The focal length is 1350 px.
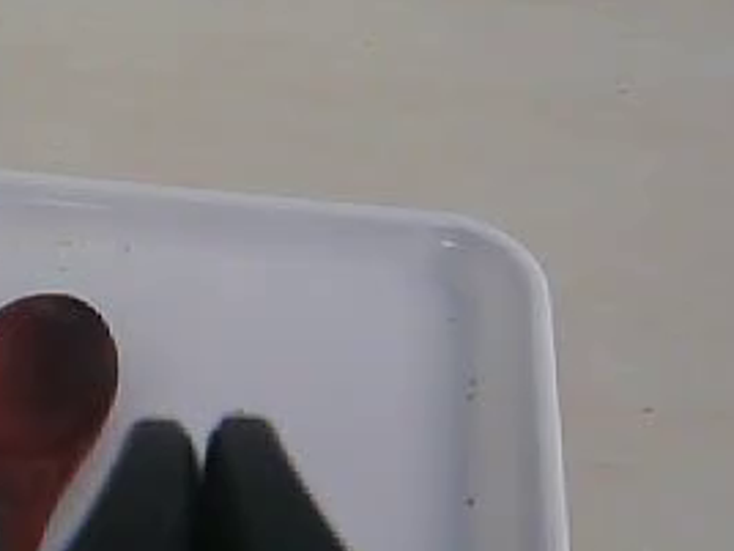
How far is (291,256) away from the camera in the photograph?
0.42m

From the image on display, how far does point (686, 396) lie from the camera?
1.273ft

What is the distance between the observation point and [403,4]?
1.794 ft

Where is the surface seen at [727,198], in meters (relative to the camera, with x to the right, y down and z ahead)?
(0.117, -0.026, 0.460)

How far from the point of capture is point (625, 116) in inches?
19.42

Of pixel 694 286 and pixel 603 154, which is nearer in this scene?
pixel 694 286

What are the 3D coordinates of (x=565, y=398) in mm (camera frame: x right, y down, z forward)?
(54, 33, 384)

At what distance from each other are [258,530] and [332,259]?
32.5 cm

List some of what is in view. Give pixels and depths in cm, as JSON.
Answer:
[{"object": "tray", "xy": [442, 374], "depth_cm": 38.6}, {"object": "spoon", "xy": [31, 401], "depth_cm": 34.8}]

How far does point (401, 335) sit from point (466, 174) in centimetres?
8.6

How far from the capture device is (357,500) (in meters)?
0.35

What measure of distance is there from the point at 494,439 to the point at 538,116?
159mm

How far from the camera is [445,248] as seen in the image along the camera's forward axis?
1.392 ft

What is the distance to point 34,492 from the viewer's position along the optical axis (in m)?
0.33

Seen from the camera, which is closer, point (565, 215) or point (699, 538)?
point (699, 538)

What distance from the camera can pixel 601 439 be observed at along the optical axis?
1.224ft

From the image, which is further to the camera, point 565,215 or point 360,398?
point 565,215

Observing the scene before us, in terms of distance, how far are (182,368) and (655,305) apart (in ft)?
0.47
